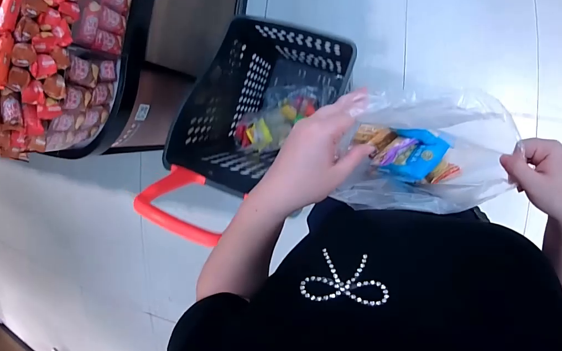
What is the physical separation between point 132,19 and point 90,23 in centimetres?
13.9

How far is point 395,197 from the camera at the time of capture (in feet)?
1.20

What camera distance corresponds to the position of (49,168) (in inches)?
71.18

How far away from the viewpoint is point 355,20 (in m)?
1.29

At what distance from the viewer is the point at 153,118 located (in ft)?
3.19

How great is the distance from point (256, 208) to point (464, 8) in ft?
4.49

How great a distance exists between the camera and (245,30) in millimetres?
949

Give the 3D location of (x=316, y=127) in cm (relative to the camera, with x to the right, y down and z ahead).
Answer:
(2.9, -4.0, 28.1)

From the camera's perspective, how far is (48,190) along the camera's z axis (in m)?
1.81

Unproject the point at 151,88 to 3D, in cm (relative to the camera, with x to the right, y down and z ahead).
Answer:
(-39.1, -25.0, 93.7)

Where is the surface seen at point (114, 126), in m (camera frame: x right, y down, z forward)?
(-0.449, -0.123, 0.826)

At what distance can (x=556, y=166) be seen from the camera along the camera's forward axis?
0.24 m

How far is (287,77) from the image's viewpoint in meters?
1.31

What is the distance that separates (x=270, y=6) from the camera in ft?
4.44
